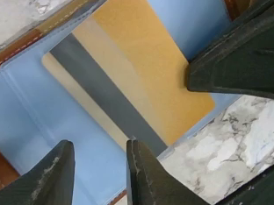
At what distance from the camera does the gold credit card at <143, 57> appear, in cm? 18.4cm
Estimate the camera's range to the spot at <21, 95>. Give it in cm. 16.4cm
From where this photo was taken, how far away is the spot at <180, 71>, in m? 0.195m
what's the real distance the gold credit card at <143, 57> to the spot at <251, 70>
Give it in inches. 2.0in
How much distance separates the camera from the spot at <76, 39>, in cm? 16.7cm
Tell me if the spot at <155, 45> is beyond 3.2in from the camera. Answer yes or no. yes
